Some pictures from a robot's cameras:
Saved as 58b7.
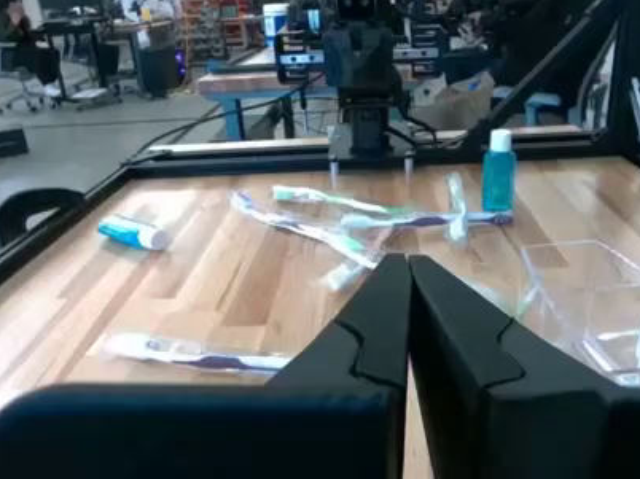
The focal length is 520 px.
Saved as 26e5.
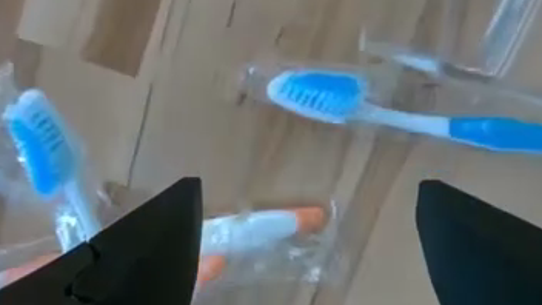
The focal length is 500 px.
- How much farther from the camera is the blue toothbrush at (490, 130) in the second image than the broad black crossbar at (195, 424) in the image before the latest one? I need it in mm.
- 138 mm
